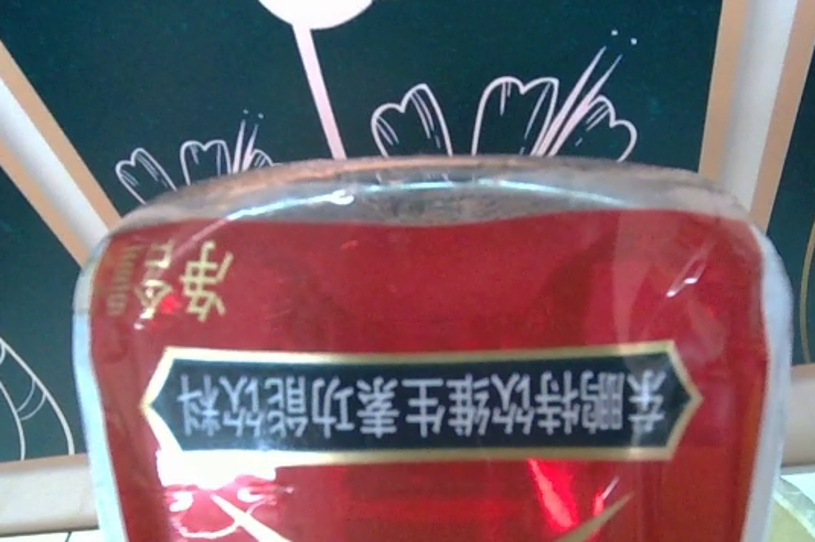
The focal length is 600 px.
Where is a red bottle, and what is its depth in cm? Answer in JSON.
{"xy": [434, 420], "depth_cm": 5.6}
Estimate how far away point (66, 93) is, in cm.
27.8
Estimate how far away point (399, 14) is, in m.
0.254
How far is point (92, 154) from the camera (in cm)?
30.1
